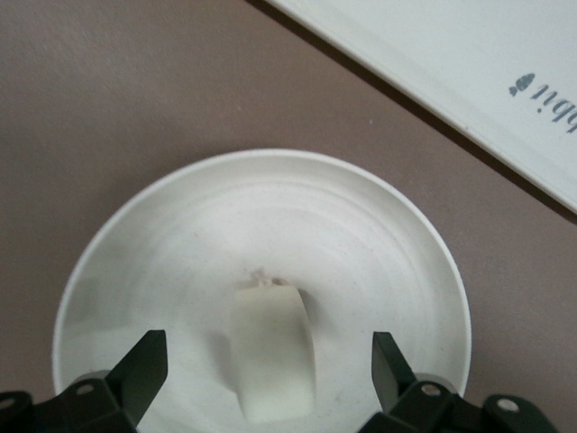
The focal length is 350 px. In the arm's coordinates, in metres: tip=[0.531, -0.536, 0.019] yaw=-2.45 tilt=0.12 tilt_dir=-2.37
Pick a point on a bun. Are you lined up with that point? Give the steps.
Bun: at (270, 347)
Going straight down, the gripper lands at: (269, 352)
Error right in the image ≈ 0.000 m
Error up in the image ≈ 0.006 m
Image right, in the arm's axes = (cos(yaw), sin(yaw)) = (cos(-2.45), sin(-2.45)) = (-0.770, -0.638)
Image up, in the arm's axes = (-sin(yaw), cos(yaw)) = (0.638, -0.770)
Move = error right · image right + error up · image up = 0.000 · (-0.770, -0.638) + 0.006 · (0.638, -0.770) = (0.004, -0.005) m
Target = tip + move = (0.531, -0.536) + (0.004, -0.005) = (0.535, -0.541) m
Length of the move = √(0.004² + (-0.005)²) = 0.006 m
Lined up (within 0.02 m)? 0.006 < 0.02, so yes
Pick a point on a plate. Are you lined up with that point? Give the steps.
Plate: at (161, 235)
Going straight down, the gripper lands at: (269, 352)
Error right in the image ≈ -0.050 m
Error up in the image ≈ 0.056 m
Image right, in the arm's axes = (cos(yaw), sin(yaw)) = (cos(-2.45), sin(-2.45)) = (-0.770, -0.638)
Image up, in the arm's axes = (-sin(yaw), cos(yaw)) = (0.638, -0.770)
Move = error right · image right + error up · image up = -0.050 · (-0.770, -0.638) + 0.056 · (0.638, -0.770) = (0.074, -0.011) m
Target = tip + move = (0.531, -0.536) + (0.074, -0.011) = (0.605, -0.547) m
Length of the move = √(0.074² + (-0.011)²) = 0.075 m
Lined up (within 0.02 m)? 0.075 ≥ 0.02, so no
